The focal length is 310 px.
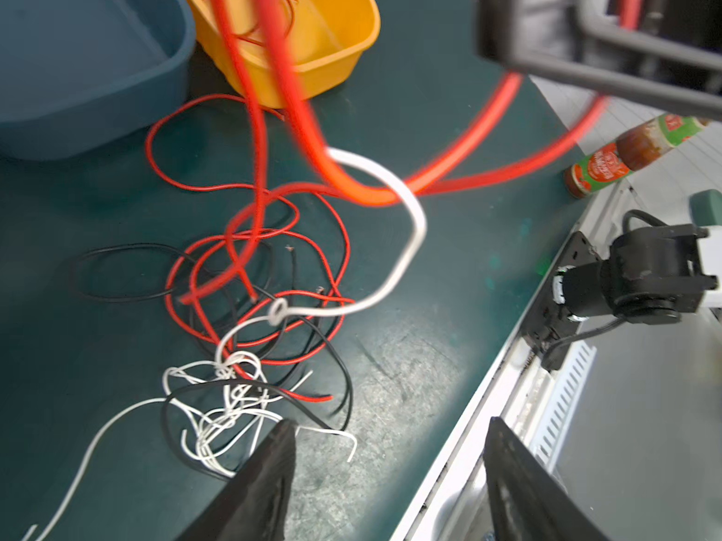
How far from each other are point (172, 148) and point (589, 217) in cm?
55.4

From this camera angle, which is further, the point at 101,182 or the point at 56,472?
the point at 101,182

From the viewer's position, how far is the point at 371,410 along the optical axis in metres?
0.287

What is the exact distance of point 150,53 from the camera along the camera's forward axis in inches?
11.07

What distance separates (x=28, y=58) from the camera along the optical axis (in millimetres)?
251

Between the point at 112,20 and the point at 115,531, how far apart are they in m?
0.361

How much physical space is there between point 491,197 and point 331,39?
0.262 meters

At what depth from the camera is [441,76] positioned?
1.351 feet

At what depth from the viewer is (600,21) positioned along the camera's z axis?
1.96 inches

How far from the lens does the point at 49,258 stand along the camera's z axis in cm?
23.4

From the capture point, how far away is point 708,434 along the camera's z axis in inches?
17.85

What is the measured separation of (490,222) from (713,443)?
50.9 centimetres

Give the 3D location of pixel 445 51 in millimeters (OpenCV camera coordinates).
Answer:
(121, -291, 425)

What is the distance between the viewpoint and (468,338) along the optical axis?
340 millimetres

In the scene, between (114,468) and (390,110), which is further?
(390,110)

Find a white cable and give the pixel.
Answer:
[410,210]

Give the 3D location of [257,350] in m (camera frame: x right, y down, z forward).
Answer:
(-0.083, 0.061, 0.265)

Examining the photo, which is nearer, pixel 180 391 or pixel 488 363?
pixel 180 391
